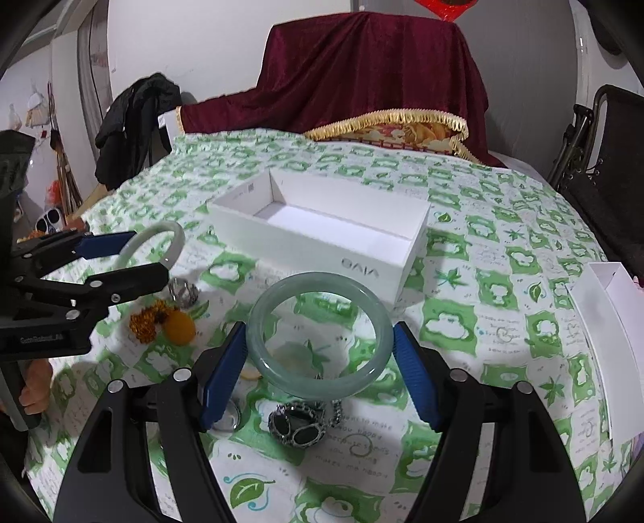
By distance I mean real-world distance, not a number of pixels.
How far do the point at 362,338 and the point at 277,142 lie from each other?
0.468 meters

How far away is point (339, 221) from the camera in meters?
0.257

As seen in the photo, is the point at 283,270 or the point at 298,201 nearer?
the point at 283,270

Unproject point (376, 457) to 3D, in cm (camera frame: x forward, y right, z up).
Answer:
(9.7, 3.0, -10.1)

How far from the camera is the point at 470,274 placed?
18.7cm

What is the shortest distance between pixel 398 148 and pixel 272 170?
0.321 metres

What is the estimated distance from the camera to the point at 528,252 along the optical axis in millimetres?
202

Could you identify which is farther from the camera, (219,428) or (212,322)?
(212,322)

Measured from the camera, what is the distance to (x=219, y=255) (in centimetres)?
22.3

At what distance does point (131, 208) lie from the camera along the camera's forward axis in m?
0.323

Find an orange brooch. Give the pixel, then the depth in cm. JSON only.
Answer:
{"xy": [169, 321], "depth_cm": 15.2}

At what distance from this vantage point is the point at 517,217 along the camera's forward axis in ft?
0.826

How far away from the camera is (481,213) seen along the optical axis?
0.258m

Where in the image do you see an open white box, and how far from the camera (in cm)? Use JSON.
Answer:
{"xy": [346, 257], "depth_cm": 15.8}

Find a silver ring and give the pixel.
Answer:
[183, 292]

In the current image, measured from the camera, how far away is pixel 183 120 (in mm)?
508

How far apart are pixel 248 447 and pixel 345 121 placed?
516 mm

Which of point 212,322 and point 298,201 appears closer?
point 212,322

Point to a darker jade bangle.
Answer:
(322, 386)

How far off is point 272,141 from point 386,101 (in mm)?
256

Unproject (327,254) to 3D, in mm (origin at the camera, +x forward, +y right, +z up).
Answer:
(166, 5, 6)
